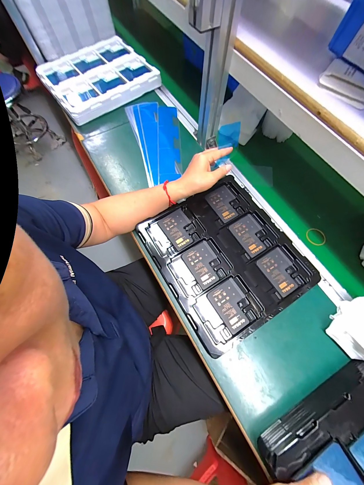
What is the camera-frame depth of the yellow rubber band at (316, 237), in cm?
46.5
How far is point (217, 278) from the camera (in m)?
0.410
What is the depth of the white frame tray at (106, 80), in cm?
64.5
